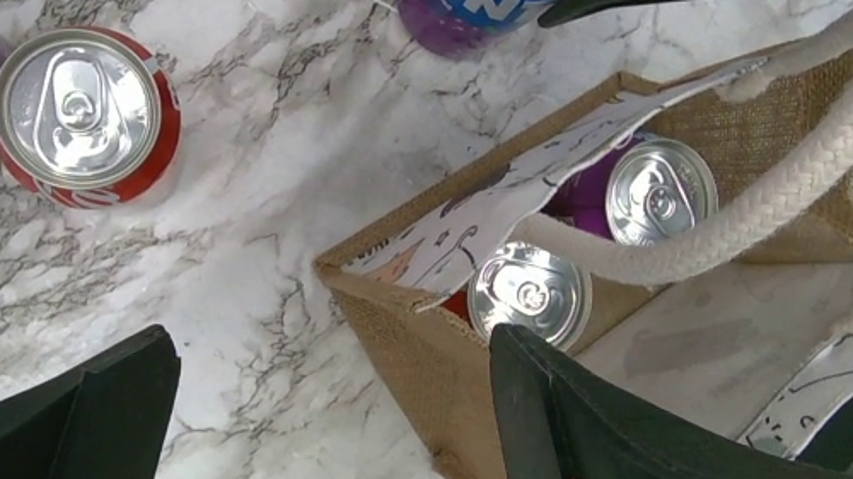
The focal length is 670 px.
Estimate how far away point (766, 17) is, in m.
0.421
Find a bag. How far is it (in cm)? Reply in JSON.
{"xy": [780, 120], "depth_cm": 28.7}
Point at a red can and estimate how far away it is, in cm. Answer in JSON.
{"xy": [82, 106], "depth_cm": 22.4}
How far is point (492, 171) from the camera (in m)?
0.371
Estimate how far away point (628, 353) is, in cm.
36.9
